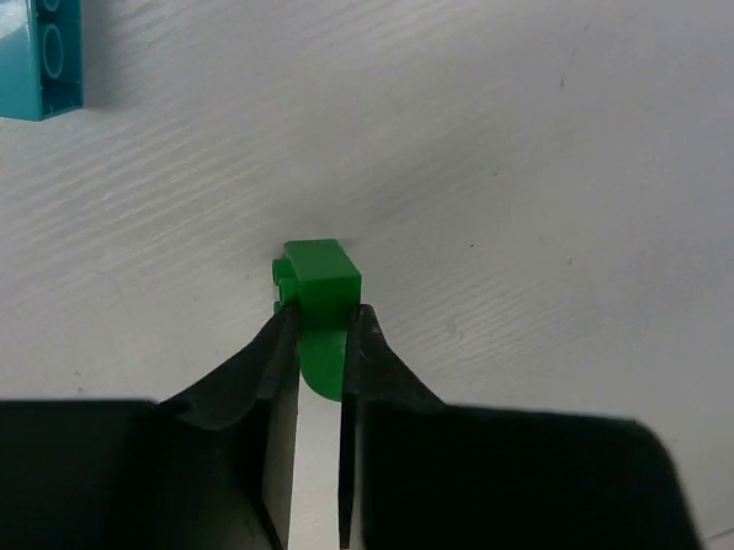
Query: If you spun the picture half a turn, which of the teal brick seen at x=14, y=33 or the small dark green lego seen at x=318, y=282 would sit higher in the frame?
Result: The small dark green lego.
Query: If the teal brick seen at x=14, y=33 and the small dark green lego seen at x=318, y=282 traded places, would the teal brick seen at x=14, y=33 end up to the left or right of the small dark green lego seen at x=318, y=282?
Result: Right.
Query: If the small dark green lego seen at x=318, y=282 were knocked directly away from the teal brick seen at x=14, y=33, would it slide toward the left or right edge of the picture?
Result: Right.
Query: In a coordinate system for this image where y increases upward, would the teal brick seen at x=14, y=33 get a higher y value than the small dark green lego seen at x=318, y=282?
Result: Yes.
